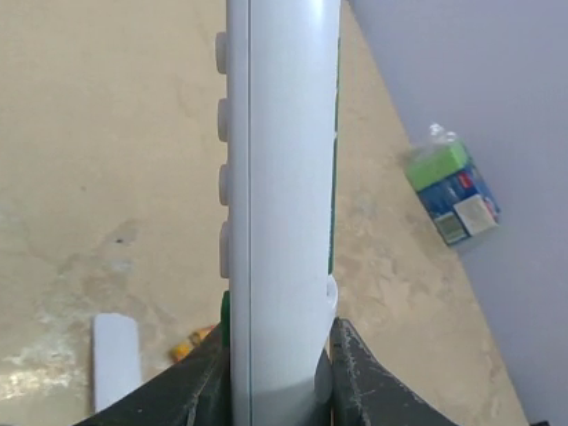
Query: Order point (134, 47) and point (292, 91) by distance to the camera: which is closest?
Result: point (292, 91)
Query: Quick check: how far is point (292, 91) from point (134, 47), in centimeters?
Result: 37.7
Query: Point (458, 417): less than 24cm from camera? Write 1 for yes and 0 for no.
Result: 0
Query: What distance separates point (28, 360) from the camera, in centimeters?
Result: 26.4
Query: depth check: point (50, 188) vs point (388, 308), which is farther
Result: point (388, 308)
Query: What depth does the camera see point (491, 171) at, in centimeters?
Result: 76.9
